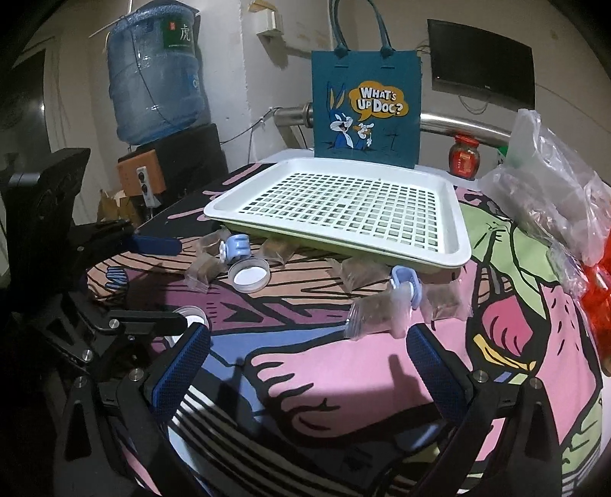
Does point (144, 104) appear closer to the camera than point (498, 311) in this picture? Answer in JSON. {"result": false}
Say which is more distant from the camera: point (217, 172) or point (249, 358). Answer in JSON. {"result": "point (217, 172)"}
point (324, 202) further from lens than point (277, 372)
Answer in JSON. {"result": true}
Work out how far point (434, 116) is from the camera's viewpoint. Measure in inches. Answer in JSON. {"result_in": 18.2}
Report the point-to-point distance between point (249, 358) and point (434, 116). Measure in inches. Answer in JSON. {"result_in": 25.6}
